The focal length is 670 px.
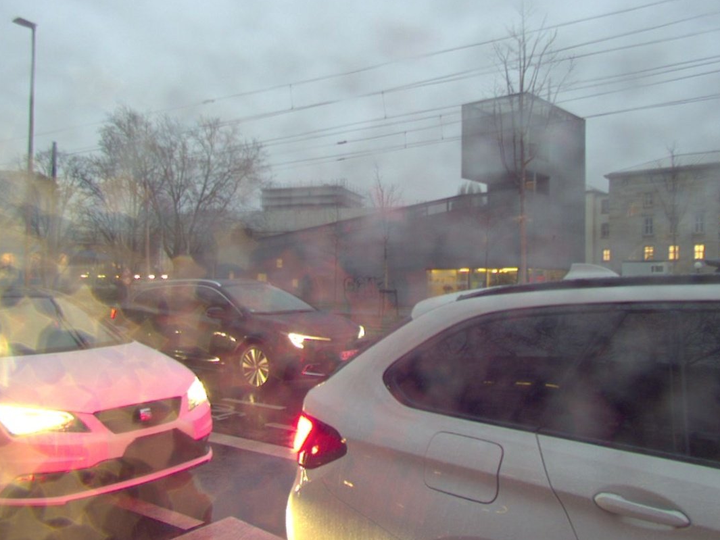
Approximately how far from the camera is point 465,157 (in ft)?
149

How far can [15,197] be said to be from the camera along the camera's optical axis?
6816 centimetres

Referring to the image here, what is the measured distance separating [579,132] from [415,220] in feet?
43.6

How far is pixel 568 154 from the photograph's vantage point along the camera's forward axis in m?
47.9

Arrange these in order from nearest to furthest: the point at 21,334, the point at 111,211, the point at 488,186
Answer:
1. the point at 21,334
2. the point at 488,186
3. the point at 111,211

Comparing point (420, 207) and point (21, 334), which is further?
point (420, 207)

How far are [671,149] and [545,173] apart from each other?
24.8 m

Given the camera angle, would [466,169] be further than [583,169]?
No

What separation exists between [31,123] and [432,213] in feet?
103

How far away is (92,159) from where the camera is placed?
201 ft

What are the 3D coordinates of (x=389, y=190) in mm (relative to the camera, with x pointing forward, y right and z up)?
(25996, 1131, 2977)

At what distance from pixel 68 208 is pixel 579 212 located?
4602 cm

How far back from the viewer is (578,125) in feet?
161

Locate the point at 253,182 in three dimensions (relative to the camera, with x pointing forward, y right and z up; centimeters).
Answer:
(7915, -1255, 1004)

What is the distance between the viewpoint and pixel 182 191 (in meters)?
70.5

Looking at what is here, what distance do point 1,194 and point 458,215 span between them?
1952 inches

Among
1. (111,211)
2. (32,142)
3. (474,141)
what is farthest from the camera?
(111,211)

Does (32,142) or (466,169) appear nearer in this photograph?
(32,142)

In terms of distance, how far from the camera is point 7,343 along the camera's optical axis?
18.9 feet

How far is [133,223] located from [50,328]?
2432 inches

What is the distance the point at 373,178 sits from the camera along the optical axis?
25861mm

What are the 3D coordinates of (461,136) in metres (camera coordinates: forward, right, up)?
(45.83, 6.80, 8.76)

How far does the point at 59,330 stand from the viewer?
6113mm
